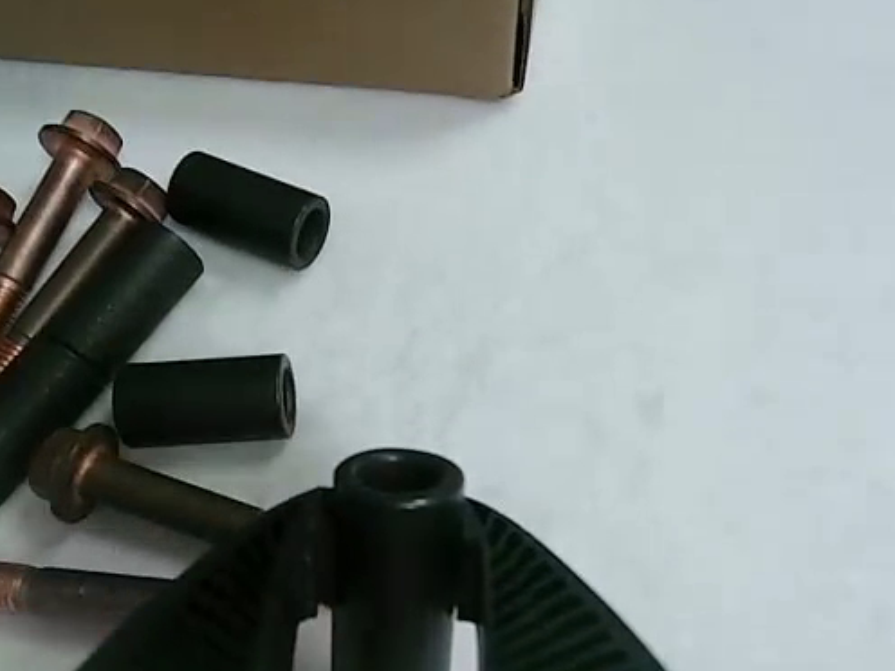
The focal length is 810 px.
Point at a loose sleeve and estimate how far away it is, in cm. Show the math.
Position in the image: (202, 401)
Opposite edges: (201, 360), (206, 443)
Apparent size = √((206 − 201)² + (443 − 360)²) = 83 px
True size ≈ 1.7 cm
Depth = focal length × true size ÷ apparent size = 810 × 1.7 ÷ 83 = 16.6 cm
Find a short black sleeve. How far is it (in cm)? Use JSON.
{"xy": [396, 570], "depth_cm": 11.8}
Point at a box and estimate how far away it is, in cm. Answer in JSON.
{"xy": [244, 29], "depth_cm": 20.4}
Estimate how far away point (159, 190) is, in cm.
19.1
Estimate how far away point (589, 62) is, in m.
0.22
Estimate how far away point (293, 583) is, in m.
0.11
